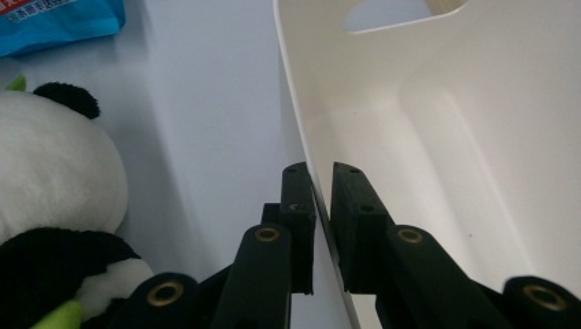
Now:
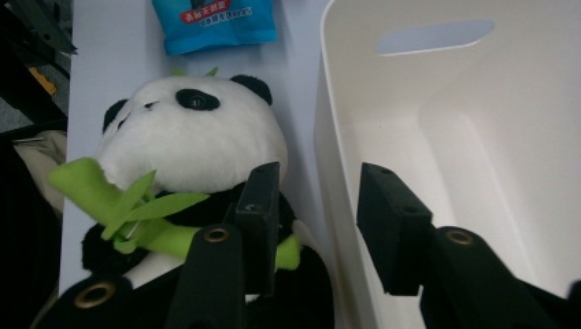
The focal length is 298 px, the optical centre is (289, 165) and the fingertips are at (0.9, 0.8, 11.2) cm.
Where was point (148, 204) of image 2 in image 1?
out of view
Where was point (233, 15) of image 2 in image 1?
[54, 4]
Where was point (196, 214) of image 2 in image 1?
out of view
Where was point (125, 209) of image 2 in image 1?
out of view
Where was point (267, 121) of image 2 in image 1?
[73, 143]
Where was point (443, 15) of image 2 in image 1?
out of view
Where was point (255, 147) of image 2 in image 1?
[39, 184]
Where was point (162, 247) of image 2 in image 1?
out of view
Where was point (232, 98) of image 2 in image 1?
[8, 120]
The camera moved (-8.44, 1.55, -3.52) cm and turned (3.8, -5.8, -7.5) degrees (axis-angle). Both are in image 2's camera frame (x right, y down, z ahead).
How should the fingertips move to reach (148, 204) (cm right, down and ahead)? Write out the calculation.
Match in image 1: out of view, so can't triangulate
Depth by eye ≈ 13.4 cm
Right of the camera = (x − centre x) × depth ÷ focal length = (148 − 289) × 13.4 ÷ 298 = -6.3 cm
Down from the camera = (y − centre y) × depth ÷ focal length = (204 − 165) × 13.4 ÷ 298 = 1.8 cm
Offset = (right, down, depth) − fingertips = (-6.3, 1.8, 13.4) − (0.9, 0.8, 11.2) = (-7.2, 1.0, 2.2) cm
Would the fingertips close on that exact spot? no
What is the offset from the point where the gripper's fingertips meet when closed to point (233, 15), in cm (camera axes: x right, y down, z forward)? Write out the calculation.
Match in image 1: (54, 4)
Lens distortion: small
Corrected for the turn = (54, 4) rotated by (-3.8, 5.8, 7.5) degrees = (125, 14)
Parallax in x = 125 − 233 = -108 px
Pixels from centre = 125 − 289 = -164 px
Depth = (focal length × move right − pixels from centre × move ahead) ÷ parallax = (298 × (-8.44) − (-164) × (-3.52)) ÷ (-108) = (-2515.12 − 577.28) ÷ (-108) = -3092.4 ÷ (-108) = 28.6 cm
Right of the camera = (x − centre x) × depth ÷ focal length = (233 − 289) × 28.6 ÷ 298 = -5.4 cm
Down from the camera = (y − centre y) × depth ÷ focal length = (15 − 165) × 28.6 ÷ 298 = -14.4 cm
Offset = (right, down, depth) − fingertips = (-5.4, -14.4, 28.6) − (0.9, 0.8, 11.2) = (-6.3, -15.2, 17.4) cm
Would the fingertips close on that exact spot? no
